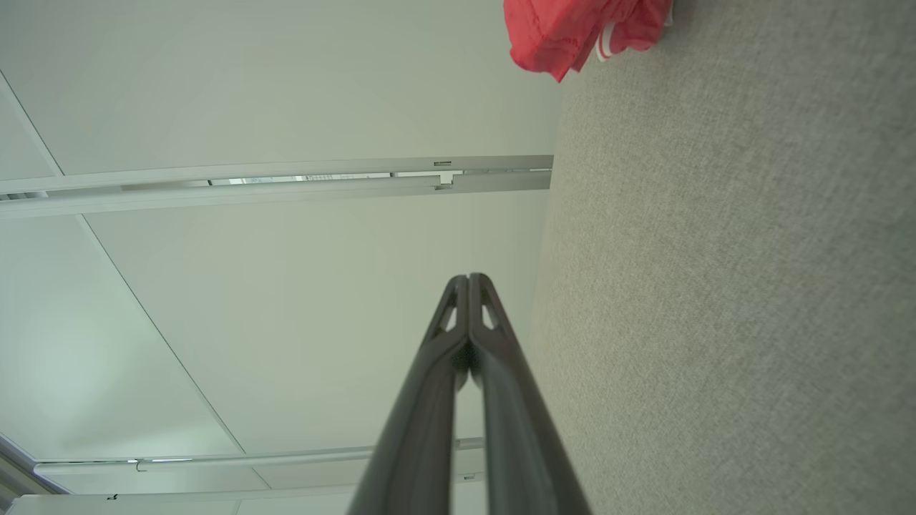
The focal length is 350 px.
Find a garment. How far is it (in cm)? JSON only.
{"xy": [572, 29], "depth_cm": 15.6}
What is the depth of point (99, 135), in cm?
59.2
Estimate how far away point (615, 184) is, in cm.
24.2
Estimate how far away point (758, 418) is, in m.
0.143
